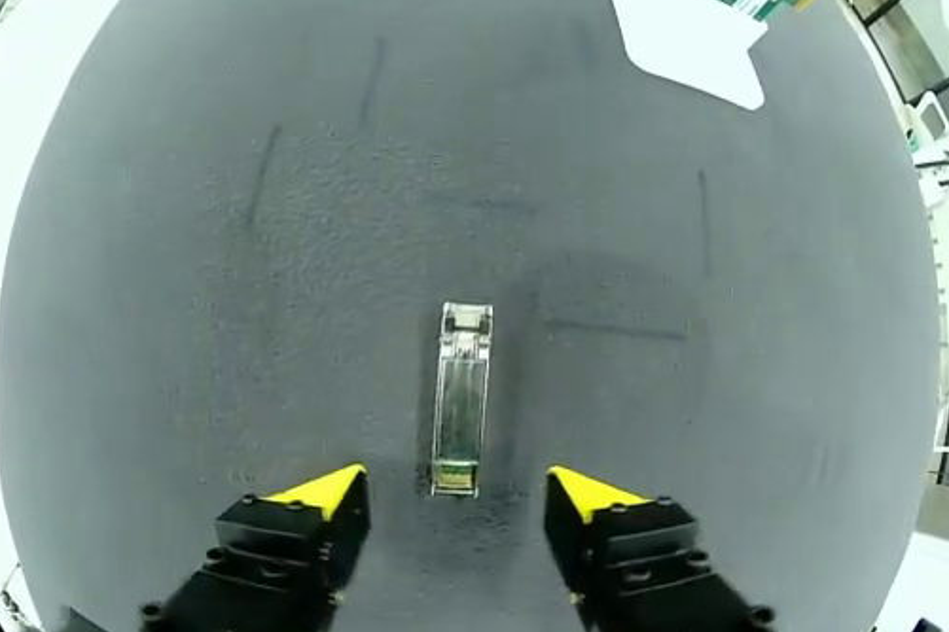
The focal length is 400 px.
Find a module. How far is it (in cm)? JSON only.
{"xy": [461, 396], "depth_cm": 11.8}
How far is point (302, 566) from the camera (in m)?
0.071
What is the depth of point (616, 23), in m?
0.140
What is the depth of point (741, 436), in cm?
12.7
